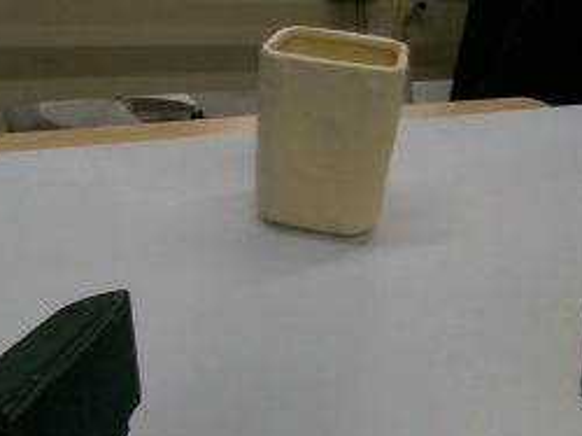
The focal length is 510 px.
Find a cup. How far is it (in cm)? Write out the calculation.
Location: (334, 131)
Edges: (256, 118), (394, 141)
Span in pixels = sqrt((394 - 256)^2 + (141 - 118)^2) = 140 px
Physical span ≈ 8.1 cm
Distance = focal length * physical span / span in pixels = 510 * 8.1 / 140 = 29.5 cm
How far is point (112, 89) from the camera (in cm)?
137.9
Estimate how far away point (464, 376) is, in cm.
24.6
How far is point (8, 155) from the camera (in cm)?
39.1
